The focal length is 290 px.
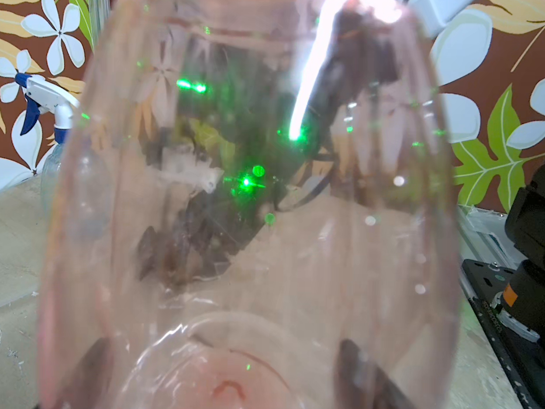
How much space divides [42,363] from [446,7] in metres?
0.40

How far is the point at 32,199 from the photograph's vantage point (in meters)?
0.43

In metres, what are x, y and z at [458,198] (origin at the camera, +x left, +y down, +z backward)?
(-0.360, -0.014, -0.649)

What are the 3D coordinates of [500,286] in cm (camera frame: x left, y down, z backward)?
(-28.6, 9.7, -43.3)

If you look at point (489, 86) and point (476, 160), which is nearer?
point (489, 86)

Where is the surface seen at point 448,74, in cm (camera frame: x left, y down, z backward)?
(-29.6, -21.1, -55.3)

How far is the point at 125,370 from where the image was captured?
0.677 feet

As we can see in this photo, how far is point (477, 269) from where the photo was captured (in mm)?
454

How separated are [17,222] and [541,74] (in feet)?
2.74

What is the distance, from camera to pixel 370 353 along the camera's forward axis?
0.23 m

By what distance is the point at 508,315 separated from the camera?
37.5cm

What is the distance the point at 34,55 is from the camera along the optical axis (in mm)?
473

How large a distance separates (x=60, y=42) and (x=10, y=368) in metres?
0.57

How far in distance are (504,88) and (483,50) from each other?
7.1 centimetres

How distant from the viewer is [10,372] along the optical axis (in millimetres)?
220

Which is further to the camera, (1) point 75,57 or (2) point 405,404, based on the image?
(1) point 75,57

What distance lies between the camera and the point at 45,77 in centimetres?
50.5

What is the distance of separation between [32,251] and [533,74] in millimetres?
787

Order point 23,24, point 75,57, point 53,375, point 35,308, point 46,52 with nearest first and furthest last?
1. point 53,375
2. point 35,308
3. point 23,24
4. point 46,52
5. point 75,57

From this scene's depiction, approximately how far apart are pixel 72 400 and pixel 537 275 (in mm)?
431

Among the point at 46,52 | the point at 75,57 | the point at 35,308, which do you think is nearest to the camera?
the point at 35,308

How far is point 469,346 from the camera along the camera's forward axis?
352 mm

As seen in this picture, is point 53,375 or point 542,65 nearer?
point 53,375
